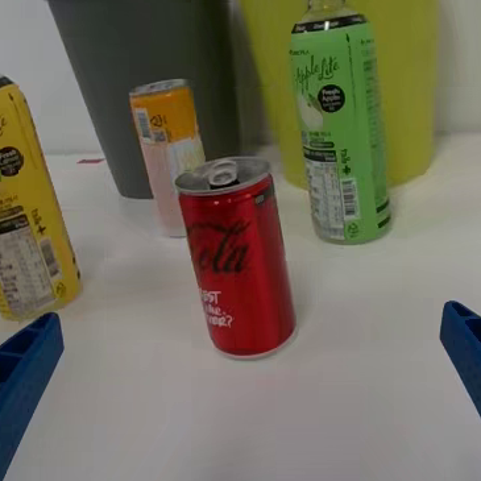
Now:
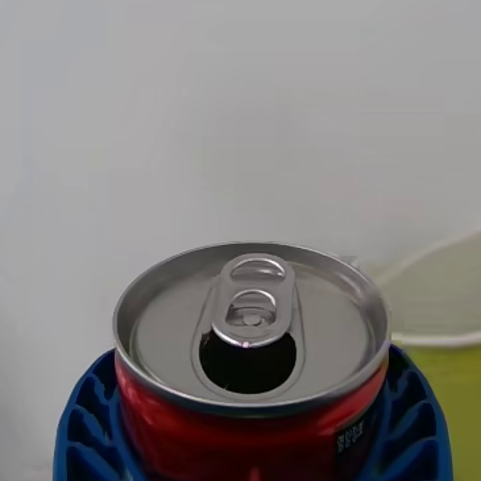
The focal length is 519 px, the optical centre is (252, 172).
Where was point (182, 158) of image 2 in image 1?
out of view
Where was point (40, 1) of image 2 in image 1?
out of view
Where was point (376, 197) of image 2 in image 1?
out of view
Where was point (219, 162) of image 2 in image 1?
out of view
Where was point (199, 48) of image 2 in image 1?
out of view
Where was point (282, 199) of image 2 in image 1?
out of view
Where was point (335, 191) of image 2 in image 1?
out of view
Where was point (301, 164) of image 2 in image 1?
out of view
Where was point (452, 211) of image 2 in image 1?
out of view
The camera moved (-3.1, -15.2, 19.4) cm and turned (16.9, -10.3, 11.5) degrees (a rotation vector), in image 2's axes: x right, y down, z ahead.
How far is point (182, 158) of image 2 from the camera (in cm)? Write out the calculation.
Same point in image 1: out of view, so can't triangulate
Estimated depth ≈ 53.3 cm
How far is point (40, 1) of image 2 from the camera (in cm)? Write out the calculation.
Same point in image 1: out of view, so can't triangulate
Estimated depth ≈ 56.6 cm
